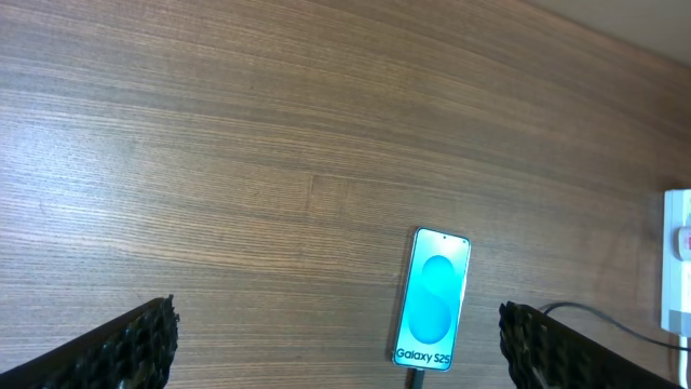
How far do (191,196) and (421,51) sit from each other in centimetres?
30.5

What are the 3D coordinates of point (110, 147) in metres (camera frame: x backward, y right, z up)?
(-0.309, -0.209, 0.043)

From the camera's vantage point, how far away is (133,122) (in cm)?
31.6

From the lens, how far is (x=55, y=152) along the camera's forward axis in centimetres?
29.6

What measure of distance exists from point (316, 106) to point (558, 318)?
39.9 cm

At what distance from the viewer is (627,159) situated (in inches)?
20.00

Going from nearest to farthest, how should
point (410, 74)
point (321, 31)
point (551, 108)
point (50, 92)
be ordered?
point (50, 92), point (321, 31), point (410, 74), point (551, 108)

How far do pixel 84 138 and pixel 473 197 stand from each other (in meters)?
0.402

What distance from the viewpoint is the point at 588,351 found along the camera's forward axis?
6.7 centimetres

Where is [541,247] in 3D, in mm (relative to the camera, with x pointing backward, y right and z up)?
(-444, 249, -67)

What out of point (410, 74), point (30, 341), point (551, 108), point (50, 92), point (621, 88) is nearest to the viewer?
point (30, 341)

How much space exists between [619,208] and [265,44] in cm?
52.1

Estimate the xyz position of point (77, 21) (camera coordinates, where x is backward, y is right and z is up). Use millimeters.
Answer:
(-310, -241, 157)

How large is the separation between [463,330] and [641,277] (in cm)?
30.6

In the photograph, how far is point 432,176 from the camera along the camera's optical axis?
0.405 metres

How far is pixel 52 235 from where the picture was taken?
290mm

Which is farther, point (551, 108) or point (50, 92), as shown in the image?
point (551, 108)

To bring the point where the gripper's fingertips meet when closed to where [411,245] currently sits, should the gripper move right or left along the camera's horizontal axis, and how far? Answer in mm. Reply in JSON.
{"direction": "right", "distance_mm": 74}

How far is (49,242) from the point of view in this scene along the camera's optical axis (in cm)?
28.8

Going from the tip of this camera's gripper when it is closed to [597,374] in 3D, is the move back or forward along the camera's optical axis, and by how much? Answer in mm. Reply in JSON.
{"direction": "back", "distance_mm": 31}

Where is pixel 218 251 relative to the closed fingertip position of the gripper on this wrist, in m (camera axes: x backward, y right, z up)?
(-0.232, -0.118, -0.018)

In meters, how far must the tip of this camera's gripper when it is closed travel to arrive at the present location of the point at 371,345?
0.297

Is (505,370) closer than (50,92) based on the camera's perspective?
No

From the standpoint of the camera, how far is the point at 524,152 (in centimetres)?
44.9

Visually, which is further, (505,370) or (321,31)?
(505,370)

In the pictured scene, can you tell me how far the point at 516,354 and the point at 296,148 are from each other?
0.297 metres

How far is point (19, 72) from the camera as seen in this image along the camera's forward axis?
0.964ft
